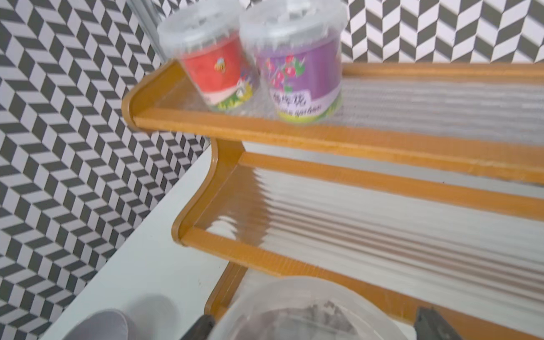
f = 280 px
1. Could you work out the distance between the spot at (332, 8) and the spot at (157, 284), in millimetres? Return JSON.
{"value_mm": 477}
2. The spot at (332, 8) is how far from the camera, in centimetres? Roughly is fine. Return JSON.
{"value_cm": 17}
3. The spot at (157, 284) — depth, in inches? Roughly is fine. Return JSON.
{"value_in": 19}
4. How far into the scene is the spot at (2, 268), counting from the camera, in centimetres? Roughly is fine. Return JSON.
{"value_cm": 50}
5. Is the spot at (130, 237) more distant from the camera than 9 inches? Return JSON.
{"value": true}
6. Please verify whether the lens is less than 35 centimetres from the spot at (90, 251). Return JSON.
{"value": false}
